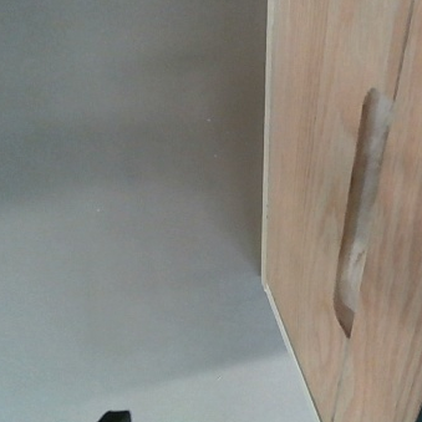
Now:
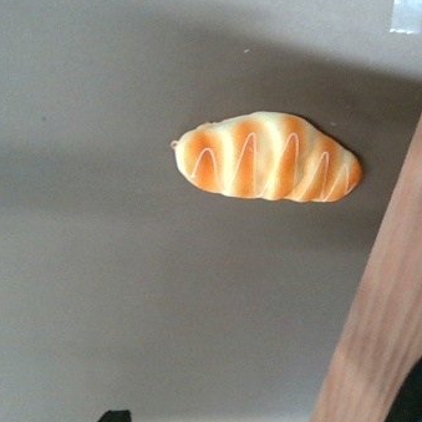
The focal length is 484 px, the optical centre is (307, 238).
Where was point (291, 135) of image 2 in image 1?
out of view
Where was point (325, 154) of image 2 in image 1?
out of view
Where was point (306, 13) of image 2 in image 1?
out of view
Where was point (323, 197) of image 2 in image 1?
out of view
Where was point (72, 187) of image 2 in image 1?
out of view
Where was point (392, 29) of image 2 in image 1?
out of view
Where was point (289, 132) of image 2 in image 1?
out of view
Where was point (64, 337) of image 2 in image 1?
out of view
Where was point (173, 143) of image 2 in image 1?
out of view
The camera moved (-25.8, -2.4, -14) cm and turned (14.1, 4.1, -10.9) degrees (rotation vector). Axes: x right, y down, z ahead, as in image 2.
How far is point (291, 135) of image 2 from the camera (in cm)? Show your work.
Match in image 1: out of view, so can't triangulate
Depth by eye: about 32.3 cm
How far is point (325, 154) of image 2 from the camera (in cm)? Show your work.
Match in image 1: out of view, so can't triangulate
Depth by eye: about 34.0 cm
